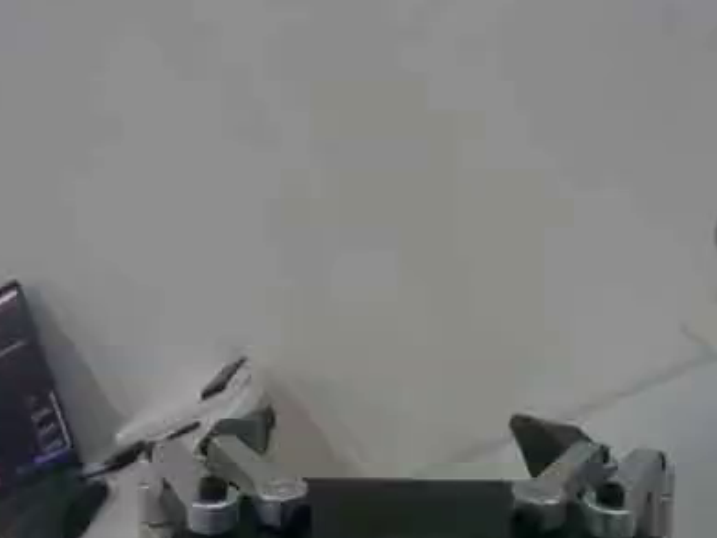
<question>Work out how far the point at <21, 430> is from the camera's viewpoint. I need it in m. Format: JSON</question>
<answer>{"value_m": 0.790}</answer>
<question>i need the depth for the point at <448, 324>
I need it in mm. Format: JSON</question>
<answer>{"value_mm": 687}</answer>
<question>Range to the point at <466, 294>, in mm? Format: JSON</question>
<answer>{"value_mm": 676}</answer>
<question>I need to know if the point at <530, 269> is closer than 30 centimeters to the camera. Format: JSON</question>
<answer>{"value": false}</answer>
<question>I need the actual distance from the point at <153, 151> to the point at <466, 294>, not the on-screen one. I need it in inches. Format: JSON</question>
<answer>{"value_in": 15.9}</answer>
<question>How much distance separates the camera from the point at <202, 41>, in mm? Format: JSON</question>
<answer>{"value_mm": 684}</answer>
